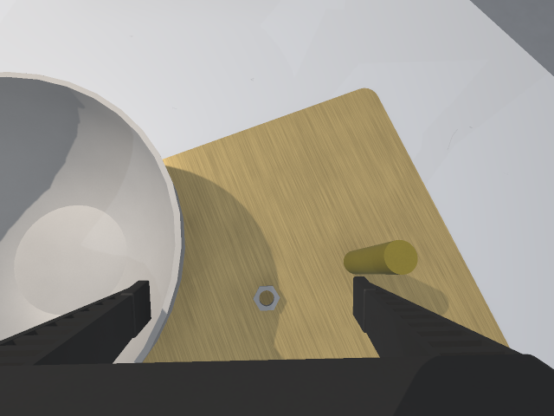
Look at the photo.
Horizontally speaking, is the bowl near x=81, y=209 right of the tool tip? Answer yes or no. No
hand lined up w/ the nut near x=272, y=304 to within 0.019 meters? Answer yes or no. No
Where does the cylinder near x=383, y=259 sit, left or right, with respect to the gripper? right
